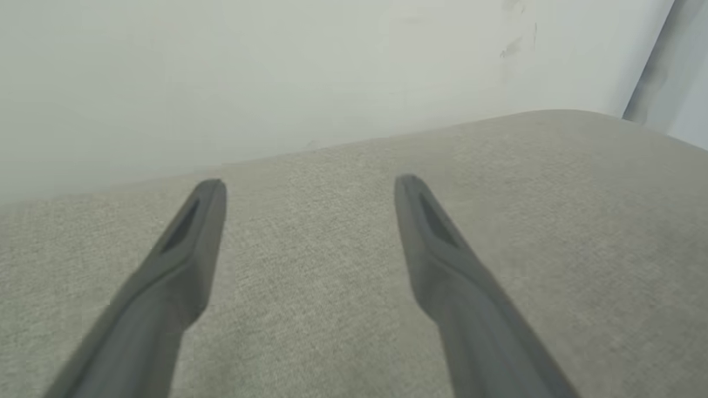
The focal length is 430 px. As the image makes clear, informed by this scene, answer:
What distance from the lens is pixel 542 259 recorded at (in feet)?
0.808

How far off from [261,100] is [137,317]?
43.5 cm

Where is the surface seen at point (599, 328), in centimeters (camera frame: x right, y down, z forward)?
(11.2, 5.9, 20.5)

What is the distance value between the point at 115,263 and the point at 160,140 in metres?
0.259

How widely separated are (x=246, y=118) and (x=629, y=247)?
377 millimetres

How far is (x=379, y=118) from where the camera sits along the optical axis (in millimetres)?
596

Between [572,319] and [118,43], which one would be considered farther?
[118,43]

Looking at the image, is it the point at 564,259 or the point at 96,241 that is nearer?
the point at 96,241

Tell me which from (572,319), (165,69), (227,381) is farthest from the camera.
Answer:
(165,69)

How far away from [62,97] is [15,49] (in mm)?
53

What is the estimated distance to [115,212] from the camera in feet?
0.800

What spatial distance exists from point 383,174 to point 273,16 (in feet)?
0.782

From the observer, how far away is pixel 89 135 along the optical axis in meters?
0.388

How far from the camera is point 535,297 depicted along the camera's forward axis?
0.218 m

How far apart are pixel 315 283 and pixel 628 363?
0.139 metres

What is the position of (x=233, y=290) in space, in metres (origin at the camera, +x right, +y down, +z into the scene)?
(-0.055, 0.041, 0.197)

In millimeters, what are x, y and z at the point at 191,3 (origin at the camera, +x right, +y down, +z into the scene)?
(-154, -185, 383)

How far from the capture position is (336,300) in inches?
7.83

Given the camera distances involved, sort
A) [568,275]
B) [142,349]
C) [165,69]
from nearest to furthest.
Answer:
1. [142,349]
2. [568,275]
3. [165,69]

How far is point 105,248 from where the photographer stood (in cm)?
21.4

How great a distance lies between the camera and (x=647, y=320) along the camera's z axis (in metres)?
0.215

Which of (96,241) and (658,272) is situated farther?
(658,272)

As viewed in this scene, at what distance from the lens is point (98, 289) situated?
0.616 feet
